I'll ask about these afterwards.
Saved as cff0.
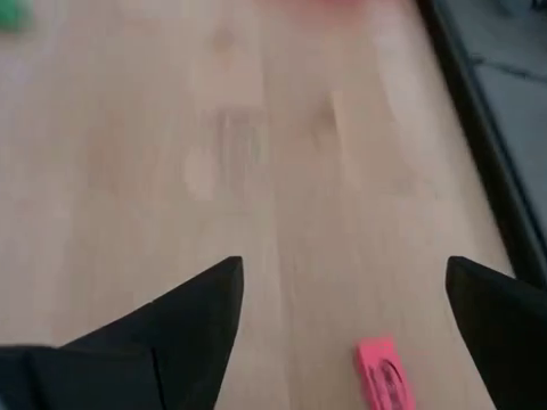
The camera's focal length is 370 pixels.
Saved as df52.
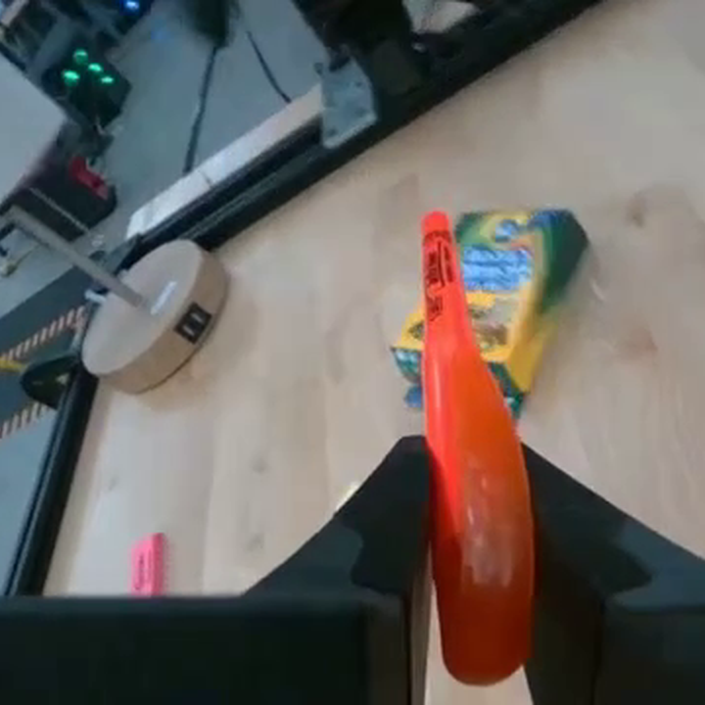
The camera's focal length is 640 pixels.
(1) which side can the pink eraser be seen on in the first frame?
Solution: Right.
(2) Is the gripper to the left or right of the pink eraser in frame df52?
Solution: Right.
